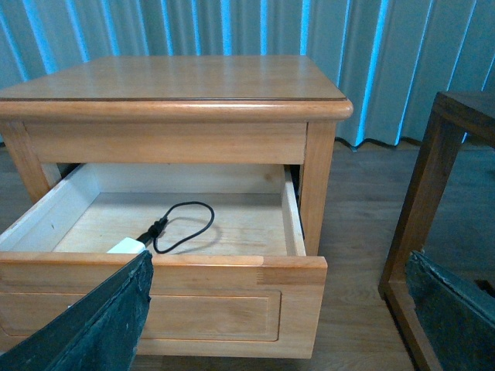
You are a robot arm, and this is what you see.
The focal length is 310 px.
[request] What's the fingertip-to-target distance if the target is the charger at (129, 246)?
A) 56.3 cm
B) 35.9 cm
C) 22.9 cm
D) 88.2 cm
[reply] B
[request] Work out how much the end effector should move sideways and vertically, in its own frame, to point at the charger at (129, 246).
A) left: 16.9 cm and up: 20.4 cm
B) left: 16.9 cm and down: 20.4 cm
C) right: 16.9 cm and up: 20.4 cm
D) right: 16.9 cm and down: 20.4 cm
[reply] B
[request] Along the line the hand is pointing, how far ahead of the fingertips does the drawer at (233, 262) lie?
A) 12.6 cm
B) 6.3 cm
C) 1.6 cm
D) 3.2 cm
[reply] A
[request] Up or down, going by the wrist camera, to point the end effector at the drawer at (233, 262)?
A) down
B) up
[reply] A
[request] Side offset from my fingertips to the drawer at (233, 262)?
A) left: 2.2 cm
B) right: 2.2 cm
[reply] A
